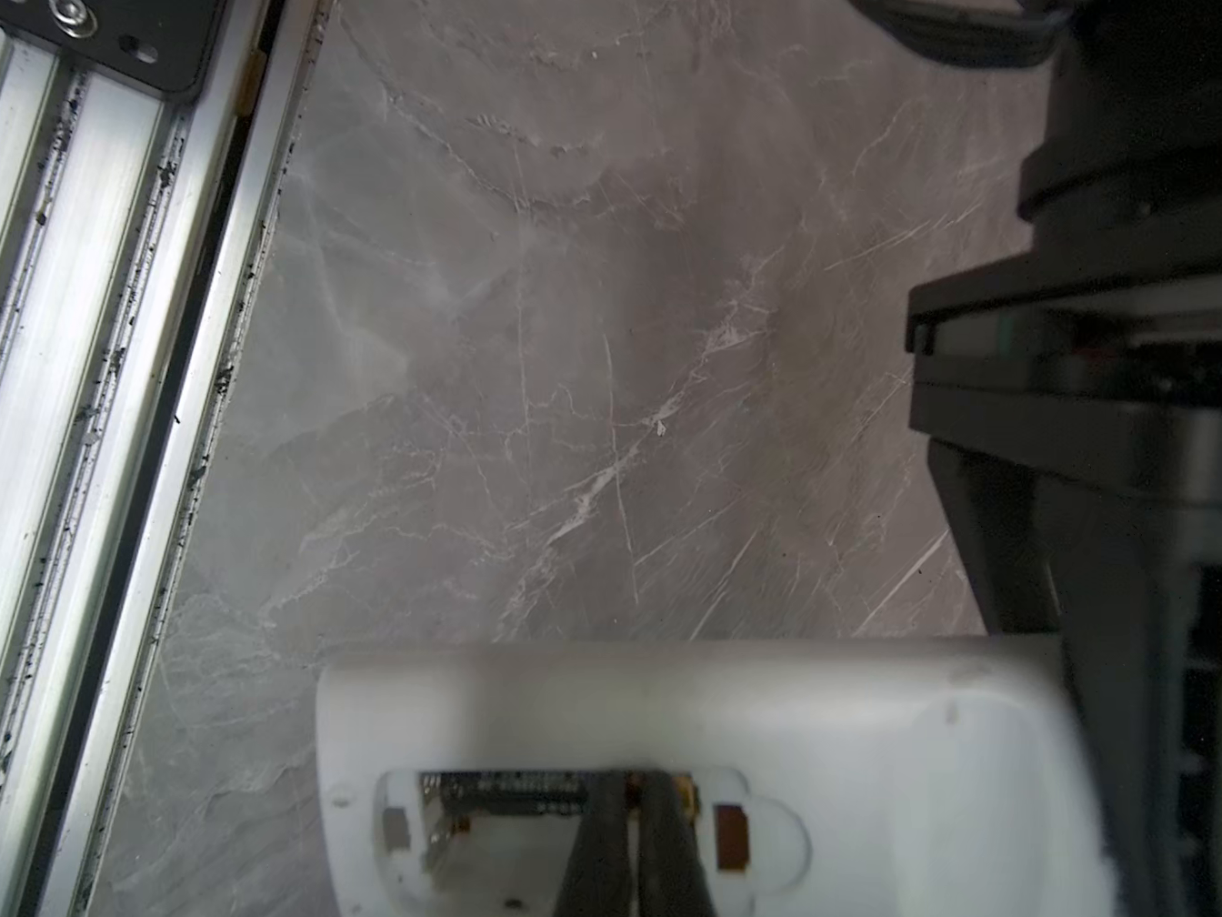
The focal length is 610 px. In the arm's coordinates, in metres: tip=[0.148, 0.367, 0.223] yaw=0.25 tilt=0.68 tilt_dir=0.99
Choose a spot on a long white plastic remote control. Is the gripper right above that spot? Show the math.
Long white plastic remote control: pixel (736, 729)
Where the gripper would land: (397, 563)
Offset right in the image ≈ 0.009 m
Offset up in the image ≈ 0.014 m (measured parallel to the ground, though from here the point appears below the landing spot)
Image right, in the arm's axes = (cos(yaw), sin(yaw)) = (cos(0.25), sin(0.25)) = (0.969, 0.247)
Image up, in the arm's axes = (-sin(yaw), cos(yaw)) = (-0.247, 0.969)
Move = offset right * image right + offset up * image up = 0.009 * (0.969, 0.247) + 0.014 * (-0.247, 0.969) = (0.005, 0.016) m
New position = tip + move = (0.148, 0.367) + (0.005, 0.016) = (0.153, 0.383) m
Distance to move = sqrt(0.005^2 + 0.016^2) = 0.017 m
Lined up (within 0.02 m)? 0.017 < 0.02, so yes
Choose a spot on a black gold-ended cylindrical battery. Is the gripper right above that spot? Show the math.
Black gold-ended cylindrical battery: pixel (529, 792)
Where the gripper would land: (397, 563)
Offset right in the image ≈ -0.014 m (measured parallel to the ground, though from here the point appears right of the landing spot)
Offset up in the image ≈ 0.002 m
Image right, in the arm's axes = (cos(yaw), sin(yaw)) = (cos(0.25), sin(0.25)) = (0.969, 0.247)
Image up, in the arm's axes = (-sin(yaw), cos(yaw)) = (-0.247, 0.969)
Move = offset right * image right + offset up * image up = -0.014 * (0.969, 0.247) + 0.002 * (-0.247, 0.969) = (-0.014, -0.002) m
New position = tip + move = (0.148, 0.367) + (-0.014, -0.002) = (0.134, 0.365) m
Distance to move = sqrt((-0.014)^2 + (-0.002)^2) = 0.014 m
Lined up (within 0.02 m)? 0.014 < 0.02, so yes
